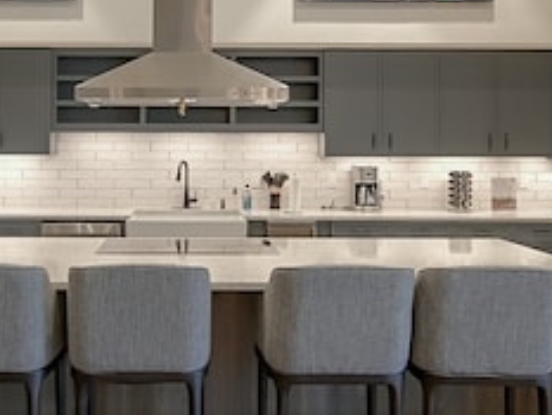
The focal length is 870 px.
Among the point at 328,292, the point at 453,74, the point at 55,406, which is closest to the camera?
the point at 328,292

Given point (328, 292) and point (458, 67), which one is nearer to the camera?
point (328, 292)

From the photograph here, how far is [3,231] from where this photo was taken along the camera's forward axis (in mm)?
6335

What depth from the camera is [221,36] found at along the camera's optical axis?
6.49 metres

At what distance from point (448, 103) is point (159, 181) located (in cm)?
238

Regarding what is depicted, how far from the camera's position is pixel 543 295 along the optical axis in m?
3.24

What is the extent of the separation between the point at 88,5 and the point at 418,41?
2503 millimetres

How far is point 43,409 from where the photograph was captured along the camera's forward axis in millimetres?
3842

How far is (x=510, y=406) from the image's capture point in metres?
3.74

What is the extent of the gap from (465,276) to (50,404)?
6.30 ft

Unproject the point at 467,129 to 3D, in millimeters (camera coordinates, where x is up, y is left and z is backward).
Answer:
(626, -1488, -7076)

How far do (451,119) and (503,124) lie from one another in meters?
0.41

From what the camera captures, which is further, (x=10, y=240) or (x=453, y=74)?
(x=453, y=74)

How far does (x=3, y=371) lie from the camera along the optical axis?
9.94 ft

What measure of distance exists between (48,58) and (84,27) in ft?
1.49

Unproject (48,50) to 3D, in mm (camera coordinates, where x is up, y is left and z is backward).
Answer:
(1231, 1788, -6614)

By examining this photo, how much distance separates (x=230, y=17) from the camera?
21.3 ft

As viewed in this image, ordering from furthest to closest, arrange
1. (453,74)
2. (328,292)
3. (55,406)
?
(453,74) → (55,406) → (328,292)

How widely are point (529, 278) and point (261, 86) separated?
162 cm

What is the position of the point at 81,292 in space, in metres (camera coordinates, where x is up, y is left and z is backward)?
(-0.30, 0.69, -3.04)

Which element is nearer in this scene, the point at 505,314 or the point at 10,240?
the point at 505,314

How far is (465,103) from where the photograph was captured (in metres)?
7.06

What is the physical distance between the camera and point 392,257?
386 cm
